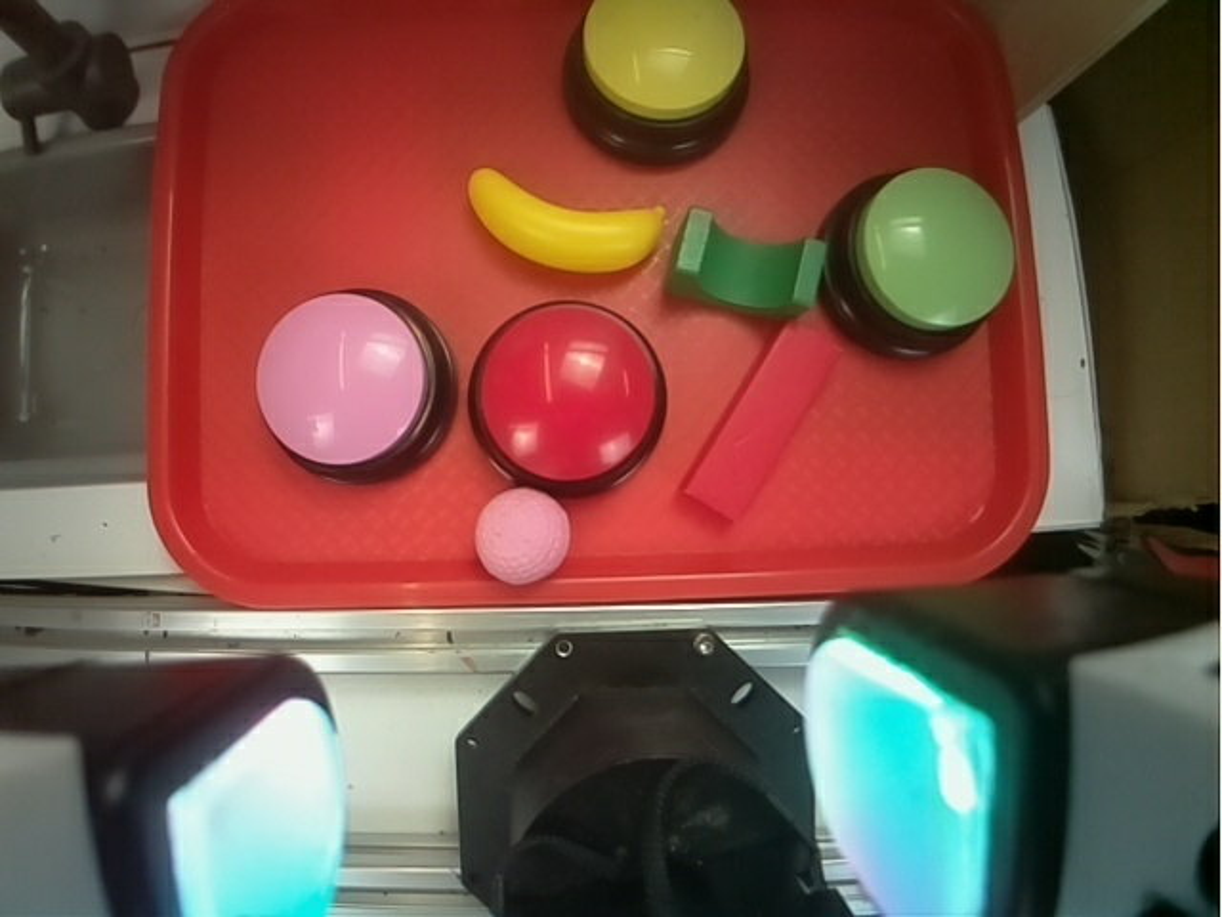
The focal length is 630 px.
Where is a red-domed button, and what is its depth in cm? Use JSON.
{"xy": [568, 396], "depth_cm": 25.9}
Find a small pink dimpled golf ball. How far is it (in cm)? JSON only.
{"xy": [520, 533], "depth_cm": 25.4}
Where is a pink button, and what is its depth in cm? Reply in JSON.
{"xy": [346, 383], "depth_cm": 25.2}
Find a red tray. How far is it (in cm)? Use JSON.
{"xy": [327, 155], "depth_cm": 28.8}
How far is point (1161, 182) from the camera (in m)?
0.267
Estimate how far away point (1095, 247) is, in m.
0.305
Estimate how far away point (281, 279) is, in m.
0.285
